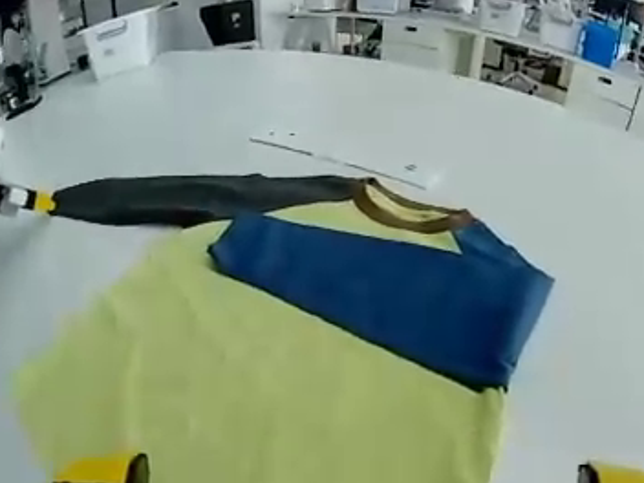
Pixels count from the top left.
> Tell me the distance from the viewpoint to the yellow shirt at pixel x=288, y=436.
The depth is 22.5 cm.
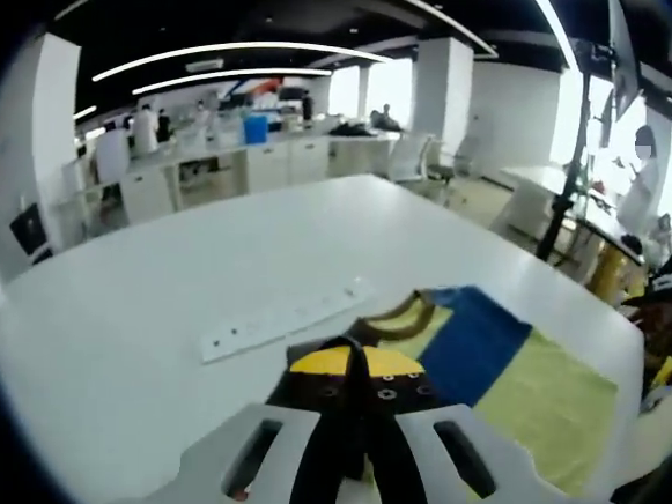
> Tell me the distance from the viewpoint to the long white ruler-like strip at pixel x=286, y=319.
The depth is 34.9 cm.
